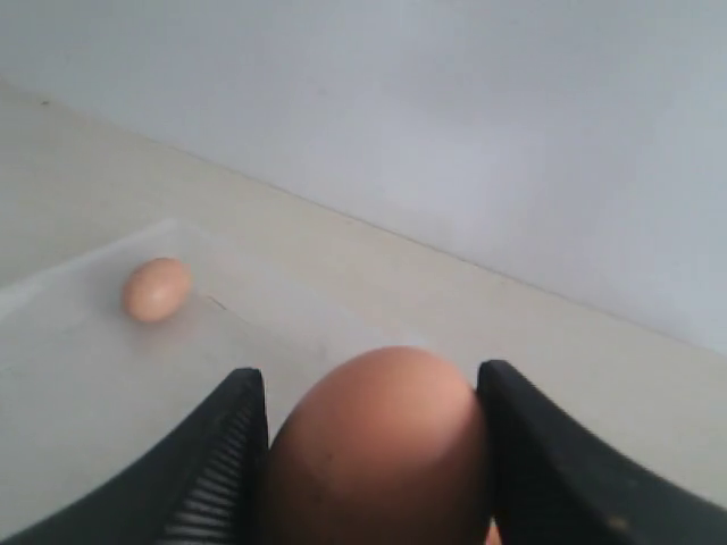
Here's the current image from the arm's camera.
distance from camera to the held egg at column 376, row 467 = 8.5 cm
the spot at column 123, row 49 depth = 62.9 cm
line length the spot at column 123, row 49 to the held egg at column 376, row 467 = 65.9 cm
